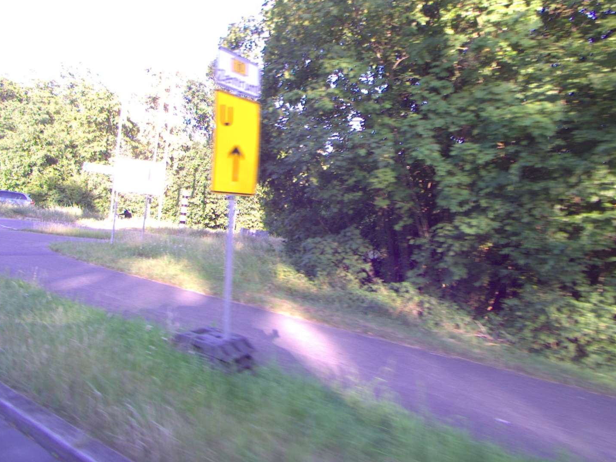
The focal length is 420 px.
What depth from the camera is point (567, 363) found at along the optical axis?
5982 mm

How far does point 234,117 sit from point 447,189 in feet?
14.1

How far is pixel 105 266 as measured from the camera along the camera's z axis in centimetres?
1001

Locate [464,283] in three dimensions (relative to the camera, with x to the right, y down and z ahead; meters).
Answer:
(3.18, 1.04, 8.55)

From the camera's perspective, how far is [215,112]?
3.77 metres

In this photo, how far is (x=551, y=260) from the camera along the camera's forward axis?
6.25 m

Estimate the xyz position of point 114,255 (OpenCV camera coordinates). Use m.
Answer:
(-5.40, 0.66, 11.81)

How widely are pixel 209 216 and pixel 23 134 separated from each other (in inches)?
827

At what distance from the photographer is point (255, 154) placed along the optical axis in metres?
4.17

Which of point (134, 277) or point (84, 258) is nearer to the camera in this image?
point (134, 277)

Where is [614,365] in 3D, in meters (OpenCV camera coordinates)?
(4.17, 1.77, 5.68)

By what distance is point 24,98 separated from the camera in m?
53.7

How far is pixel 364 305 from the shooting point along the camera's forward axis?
782 centimetres

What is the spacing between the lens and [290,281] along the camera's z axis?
8.64 m

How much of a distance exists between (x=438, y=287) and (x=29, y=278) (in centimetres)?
780

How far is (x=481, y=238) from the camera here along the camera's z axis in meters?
8.08

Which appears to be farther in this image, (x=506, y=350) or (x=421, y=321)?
(x=421, y=321)

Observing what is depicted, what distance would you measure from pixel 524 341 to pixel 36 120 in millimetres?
54815

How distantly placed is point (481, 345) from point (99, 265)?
28.2 ft

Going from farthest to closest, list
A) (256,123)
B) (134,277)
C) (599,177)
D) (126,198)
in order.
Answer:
1. (126,198)
2. (134,277)
3. (599,177)
4. (256,123)

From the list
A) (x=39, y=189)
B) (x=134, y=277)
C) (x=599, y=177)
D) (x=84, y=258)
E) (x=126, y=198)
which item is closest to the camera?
(x=599, y=177)

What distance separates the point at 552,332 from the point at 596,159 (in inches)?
124

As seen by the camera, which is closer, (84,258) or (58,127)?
(84,258)
